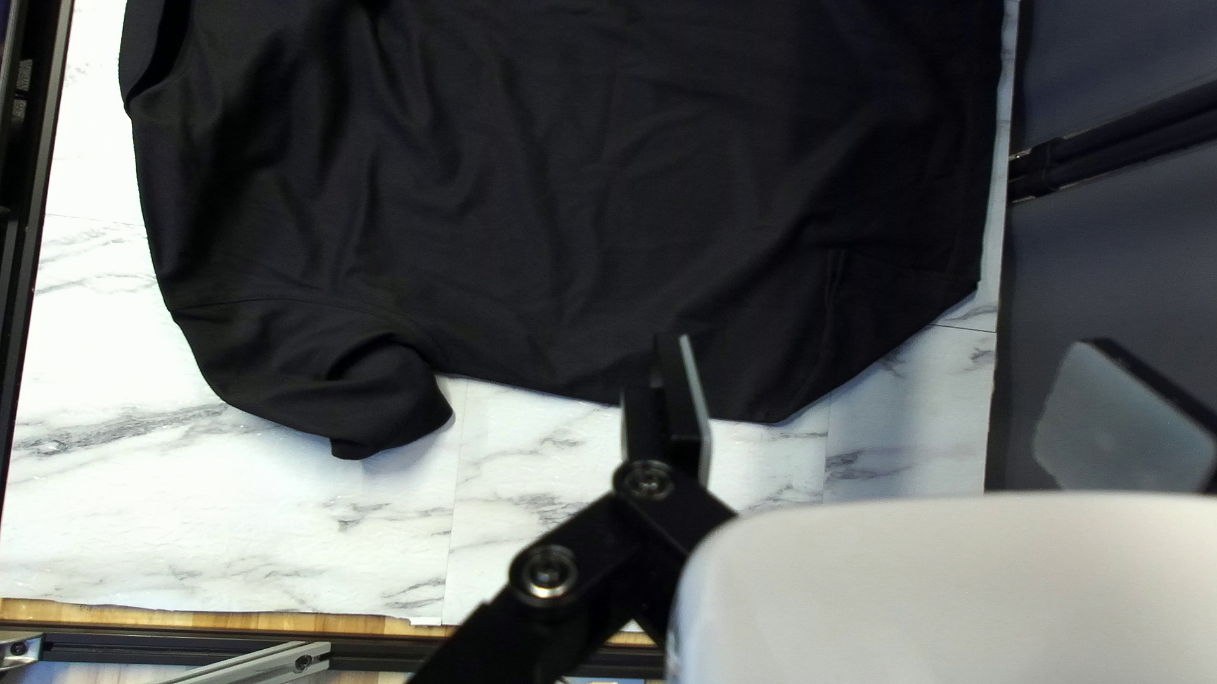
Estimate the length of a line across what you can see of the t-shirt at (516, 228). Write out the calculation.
Actual span ≈ 67.1 cm
Opposite edges: (147, 228), (982, 228)
Span in the image = 982 - 147 = 835 px
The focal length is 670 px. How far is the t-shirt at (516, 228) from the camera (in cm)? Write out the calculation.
Distance from the camera = focal length · actual span / span in the image = 670 · 67.1 / 835 = 53.8 cm
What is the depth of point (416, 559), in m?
0.510
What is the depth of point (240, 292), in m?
0.487
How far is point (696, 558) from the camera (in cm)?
7.8
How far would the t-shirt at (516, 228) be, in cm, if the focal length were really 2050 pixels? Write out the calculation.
Distance from the camera = focal length · actual span / span in the image = 2050 · 67.1 / 835 = 164.7 cm
